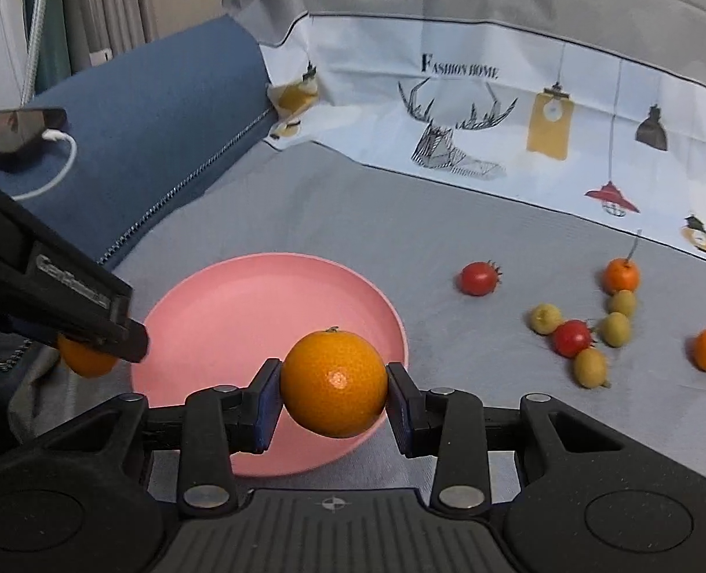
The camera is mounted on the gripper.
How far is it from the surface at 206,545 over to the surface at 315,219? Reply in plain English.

The vector from the surface at 206,545 to the surface at 315,219 has a length of 413 millimetres.

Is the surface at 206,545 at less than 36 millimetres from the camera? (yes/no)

no

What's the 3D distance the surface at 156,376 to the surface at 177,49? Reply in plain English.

Between the surface at 156,376 and the surface at 177,49, the distance is 412 millimetres.

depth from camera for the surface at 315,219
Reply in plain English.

The z-distance from the camera to the surface at 315,219 is 447 millimetres.

